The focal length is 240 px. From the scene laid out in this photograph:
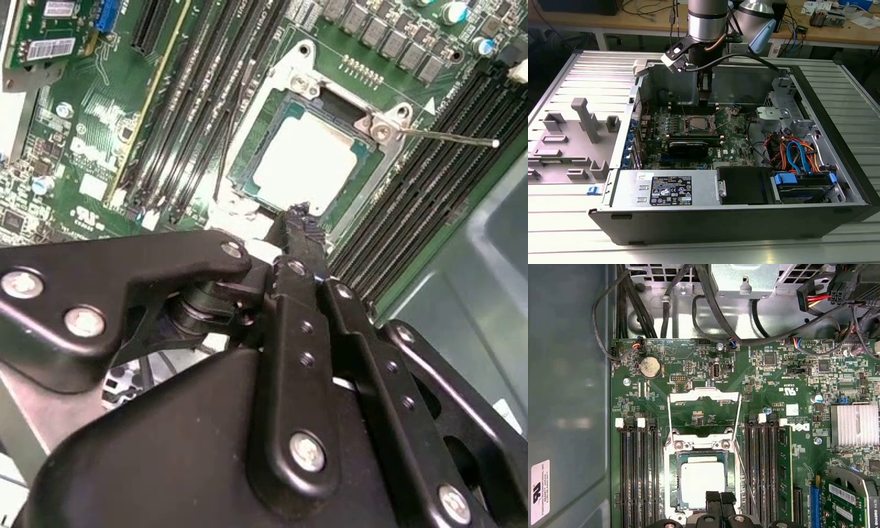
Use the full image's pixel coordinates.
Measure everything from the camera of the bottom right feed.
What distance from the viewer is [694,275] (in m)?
0.241

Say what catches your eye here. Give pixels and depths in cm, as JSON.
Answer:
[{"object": "cpu cover", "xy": [704, 395], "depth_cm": 23.7}]

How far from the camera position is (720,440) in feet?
0.778

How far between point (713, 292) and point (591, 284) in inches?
4.22

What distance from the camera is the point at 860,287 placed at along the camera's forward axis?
0.188 meters

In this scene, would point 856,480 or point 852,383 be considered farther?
point 852,383

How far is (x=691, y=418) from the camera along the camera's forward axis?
0.790 ft

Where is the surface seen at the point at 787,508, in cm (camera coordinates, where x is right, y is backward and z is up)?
(7.7, -21.8, -10.3)

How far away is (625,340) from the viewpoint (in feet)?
0.790

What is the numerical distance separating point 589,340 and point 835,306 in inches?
10.21

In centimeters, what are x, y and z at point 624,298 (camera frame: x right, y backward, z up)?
(-8.5, -25.5, 10.5)

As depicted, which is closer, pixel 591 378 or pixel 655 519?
pixel 591 378

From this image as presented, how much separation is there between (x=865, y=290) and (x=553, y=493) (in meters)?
0.266

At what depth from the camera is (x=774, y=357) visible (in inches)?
9.85

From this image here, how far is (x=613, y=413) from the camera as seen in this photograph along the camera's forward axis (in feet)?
0.774

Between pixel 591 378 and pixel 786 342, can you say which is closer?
pixel 591 378

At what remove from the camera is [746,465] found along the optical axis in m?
0.240

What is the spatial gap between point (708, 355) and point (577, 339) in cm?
12.1
